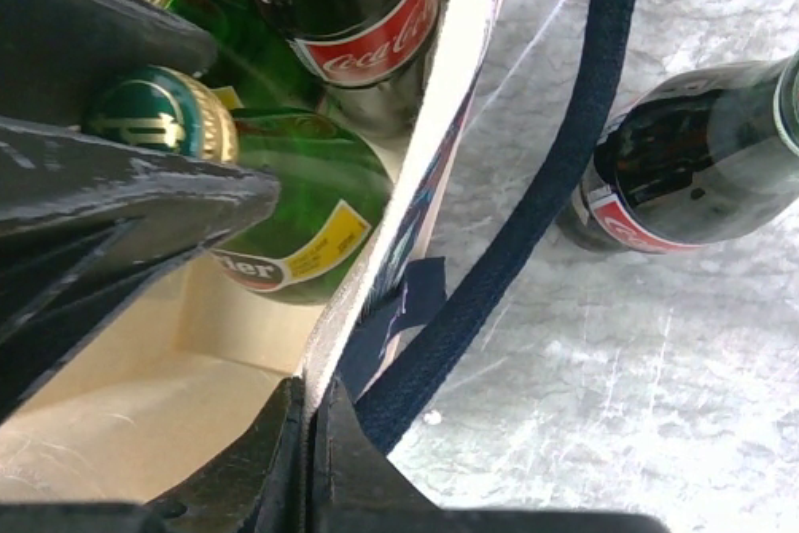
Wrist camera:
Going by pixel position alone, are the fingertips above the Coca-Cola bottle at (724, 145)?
no

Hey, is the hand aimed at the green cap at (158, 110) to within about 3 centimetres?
no

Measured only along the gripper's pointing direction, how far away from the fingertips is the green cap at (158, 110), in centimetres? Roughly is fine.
2

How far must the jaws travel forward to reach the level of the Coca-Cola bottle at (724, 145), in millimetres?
48

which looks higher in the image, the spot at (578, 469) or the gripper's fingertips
the gripper's fingertips

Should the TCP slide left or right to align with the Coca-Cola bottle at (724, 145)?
right

